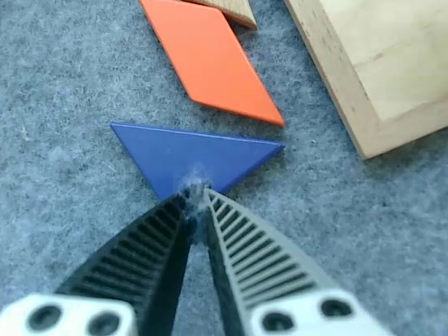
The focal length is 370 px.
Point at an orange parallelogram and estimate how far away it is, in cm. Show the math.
Pixel: (212, 66)
Opposite edges: (180, 77), (239, 43)
Size in the image = sqrt((239 - 180)^2 + (77 - 43)^2) = 68 px
Physical size: about 2.5 cm
Depth = focal length * physical size / size in the image = 370 * 2.5 / 68 = 13.6 cm
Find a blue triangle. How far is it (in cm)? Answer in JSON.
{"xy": [175, 159], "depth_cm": 13.4}
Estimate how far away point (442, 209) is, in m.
0.123
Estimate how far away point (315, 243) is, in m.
0.130
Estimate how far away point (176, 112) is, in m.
0.146
